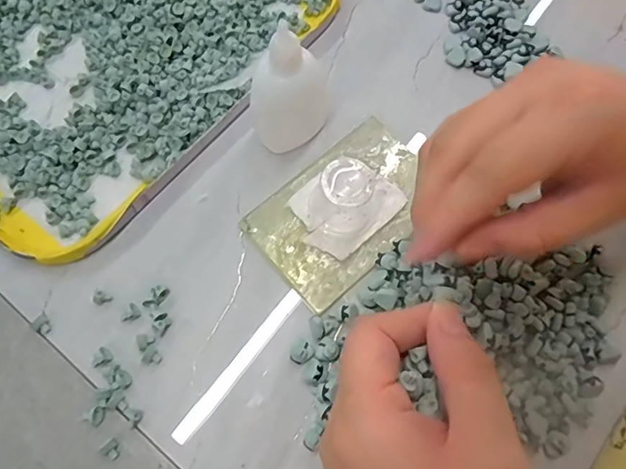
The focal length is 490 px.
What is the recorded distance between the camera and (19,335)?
261 mm

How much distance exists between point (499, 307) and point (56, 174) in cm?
25.3

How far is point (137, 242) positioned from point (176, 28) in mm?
140

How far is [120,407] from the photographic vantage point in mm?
252

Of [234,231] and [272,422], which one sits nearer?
[272,422]

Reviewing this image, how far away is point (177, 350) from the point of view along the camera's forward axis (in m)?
0.262

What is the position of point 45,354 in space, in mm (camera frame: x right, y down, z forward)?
(-139, 62, 259)

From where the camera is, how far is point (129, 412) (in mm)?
252

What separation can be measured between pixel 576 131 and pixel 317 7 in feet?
0.728

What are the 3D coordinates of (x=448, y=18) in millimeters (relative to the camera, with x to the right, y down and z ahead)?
(92, -148, 329)

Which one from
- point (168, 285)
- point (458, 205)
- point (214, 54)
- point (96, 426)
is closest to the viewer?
point (458, 205)

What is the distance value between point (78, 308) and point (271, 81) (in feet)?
0.522

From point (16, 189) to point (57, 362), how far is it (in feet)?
0.337

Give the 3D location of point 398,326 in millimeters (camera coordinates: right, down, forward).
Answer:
(32, 34, 187)

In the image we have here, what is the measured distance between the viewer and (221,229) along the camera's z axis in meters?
0.284

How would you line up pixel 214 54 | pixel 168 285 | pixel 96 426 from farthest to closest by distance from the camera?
1. pixel 214 54
2. pixel 168 285
3. pixel 96 426

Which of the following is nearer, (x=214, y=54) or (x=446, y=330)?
(x=446, y=330)

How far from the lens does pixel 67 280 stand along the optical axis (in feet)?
0.895

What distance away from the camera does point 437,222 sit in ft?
0.593

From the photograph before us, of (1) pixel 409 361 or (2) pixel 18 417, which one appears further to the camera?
(2) pixel 18 417

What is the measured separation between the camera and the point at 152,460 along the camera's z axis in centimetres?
24.6

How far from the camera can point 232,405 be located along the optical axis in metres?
0.254

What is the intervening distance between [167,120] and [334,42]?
124 millimetres
